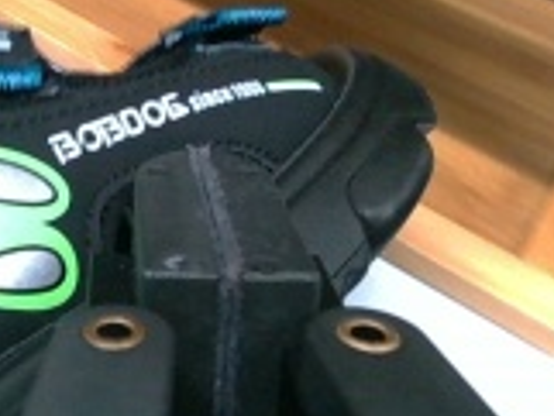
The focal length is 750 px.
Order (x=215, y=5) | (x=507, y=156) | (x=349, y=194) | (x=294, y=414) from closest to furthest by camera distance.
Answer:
(x=294, y=414) < (x=349, y=194) < (x=507, y=156) < (x=215, y=5)

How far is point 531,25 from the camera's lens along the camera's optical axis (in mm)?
358

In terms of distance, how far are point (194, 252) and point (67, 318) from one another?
1.6cm

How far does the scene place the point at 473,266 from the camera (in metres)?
0.233

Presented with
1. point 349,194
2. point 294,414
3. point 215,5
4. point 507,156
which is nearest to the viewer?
point 294,414

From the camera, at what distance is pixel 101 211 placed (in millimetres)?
127

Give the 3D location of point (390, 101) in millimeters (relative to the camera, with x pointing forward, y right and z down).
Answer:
(162, 23, -22)

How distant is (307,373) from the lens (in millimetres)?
72

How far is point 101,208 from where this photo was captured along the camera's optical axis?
0.127 metres

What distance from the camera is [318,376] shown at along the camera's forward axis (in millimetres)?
70

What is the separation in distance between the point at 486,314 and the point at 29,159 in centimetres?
15.0

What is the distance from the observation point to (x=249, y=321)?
79mm

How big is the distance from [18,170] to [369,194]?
6.1 cm

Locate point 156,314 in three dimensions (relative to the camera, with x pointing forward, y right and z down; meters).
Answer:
(0.073, -0.012, 0.010)

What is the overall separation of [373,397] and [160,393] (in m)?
0.017

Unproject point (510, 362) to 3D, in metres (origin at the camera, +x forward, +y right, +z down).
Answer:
(0.224, 0.061, 0.042)

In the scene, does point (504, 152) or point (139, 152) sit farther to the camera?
point (504, 152)

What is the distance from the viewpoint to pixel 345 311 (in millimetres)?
77

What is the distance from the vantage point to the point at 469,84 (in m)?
0.310

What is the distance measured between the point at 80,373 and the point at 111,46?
0.217m

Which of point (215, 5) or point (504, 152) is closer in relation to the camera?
point (504, 152)
